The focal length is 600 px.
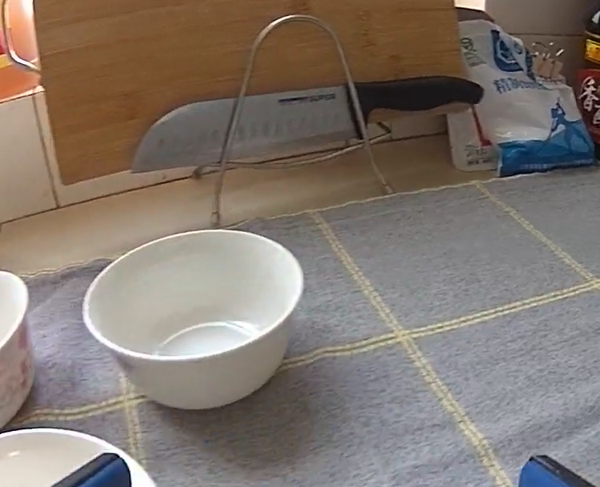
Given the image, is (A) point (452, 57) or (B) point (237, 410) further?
(A) point (452, 57)

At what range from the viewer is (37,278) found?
0.392m

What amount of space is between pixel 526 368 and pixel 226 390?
16.0cm

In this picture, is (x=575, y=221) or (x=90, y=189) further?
(x=90, y=189)

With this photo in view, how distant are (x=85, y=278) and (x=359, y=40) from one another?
11.16 inches

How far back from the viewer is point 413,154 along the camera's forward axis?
55.5cm

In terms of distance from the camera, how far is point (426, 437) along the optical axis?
26.3cm

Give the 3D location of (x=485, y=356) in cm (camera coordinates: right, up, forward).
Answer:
(10.1, -6.0, 30.9)

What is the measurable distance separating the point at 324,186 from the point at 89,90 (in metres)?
0.206

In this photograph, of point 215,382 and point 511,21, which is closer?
point 215,382

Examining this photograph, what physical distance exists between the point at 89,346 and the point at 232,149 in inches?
7.40

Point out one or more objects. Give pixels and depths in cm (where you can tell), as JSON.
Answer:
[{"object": "grey mat", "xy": [414, 389], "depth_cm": 29.1}, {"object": "salt bag", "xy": [534, 117], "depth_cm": 50.2}, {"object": "wire rack", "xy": [236, 133]}, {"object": "plain white bowl", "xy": [194, 325], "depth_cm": 33.1}, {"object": "bamboo cutting board", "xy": [238, 5], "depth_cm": 42.9}]

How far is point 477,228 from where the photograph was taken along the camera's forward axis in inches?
16.87

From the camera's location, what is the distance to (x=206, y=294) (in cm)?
33.0

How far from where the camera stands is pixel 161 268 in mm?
323

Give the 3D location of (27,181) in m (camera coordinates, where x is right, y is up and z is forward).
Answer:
(-0.237, 0.059, 0.480)

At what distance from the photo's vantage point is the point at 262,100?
43.7 cm

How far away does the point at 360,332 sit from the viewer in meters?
0.332
